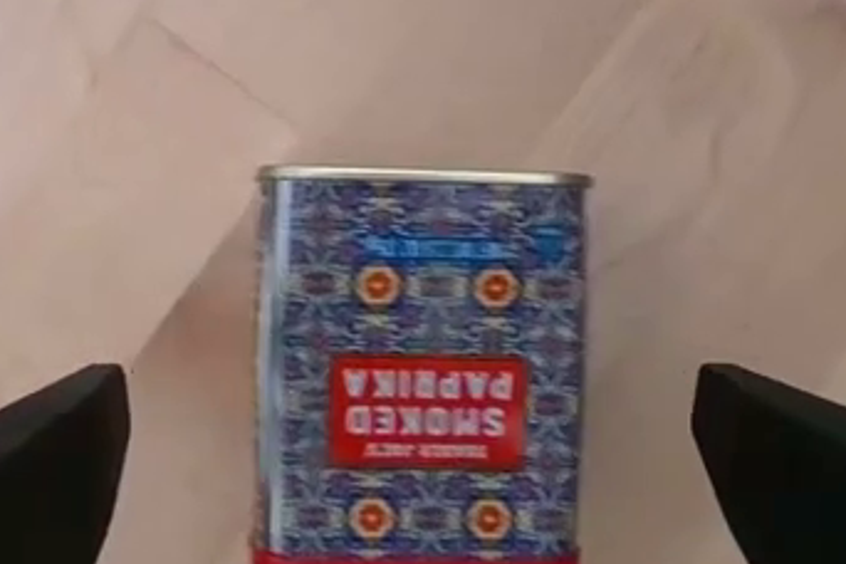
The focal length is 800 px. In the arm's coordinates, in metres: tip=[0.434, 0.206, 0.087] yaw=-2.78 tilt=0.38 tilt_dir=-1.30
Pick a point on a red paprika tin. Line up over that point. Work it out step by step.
Red paprika tin: pixel (419, 263)
Going straight down, the gripper lands at: (383, 382)
Gap right in the image: about 0.006 m
Gap up in the image: about 0.022 m
Image right, in the arm's axes = (cos(yaw), sin(yaw)) = (cos(-2.78), sin(-2.78)) = (-0.935, -0.354)
Image up, in the arm's axes = (-sin(yaw), cos(yaw)) = (0.354, -0.935)
Move = gap right * image right + gap up * image up = 0.006 * (-0.935, -0.354) + 0.022 * (0.354, -0.935) = (0.002, -0.023) m
Goal = tip + move = (0.434, 0.206) + (0.002, -0.023) = (0.436, 0.183) m
Distance to move = sqrt(0.002^2 + (-0.023)^2) = 0.023 m
Lined up already (within 0.02 m)? 0.023 >= 0.02, so no
